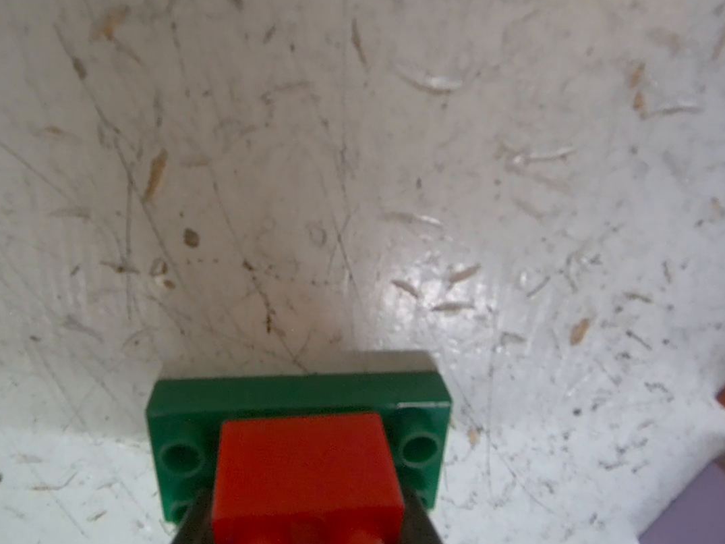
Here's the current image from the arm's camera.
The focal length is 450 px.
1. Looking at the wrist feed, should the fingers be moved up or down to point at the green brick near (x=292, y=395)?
up
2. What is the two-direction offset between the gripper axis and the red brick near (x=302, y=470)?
left: 0.1 cm, then up: 2.3 cm
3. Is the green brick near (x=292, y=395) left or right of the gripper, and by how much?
left: 0.3 cm
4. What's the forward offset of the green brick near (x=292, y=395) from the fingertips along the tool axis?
0.9 cm
